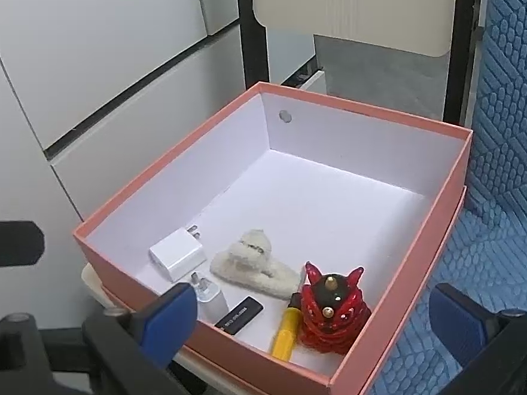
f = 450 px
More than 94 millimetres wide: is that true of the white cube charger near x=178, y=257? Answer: no
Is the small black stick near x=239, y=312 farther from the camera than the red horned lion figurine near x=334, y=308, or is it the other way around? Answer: the small black stick
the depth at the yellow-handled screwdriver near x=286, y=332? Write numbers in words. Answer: four hundred thirty-five millimetres
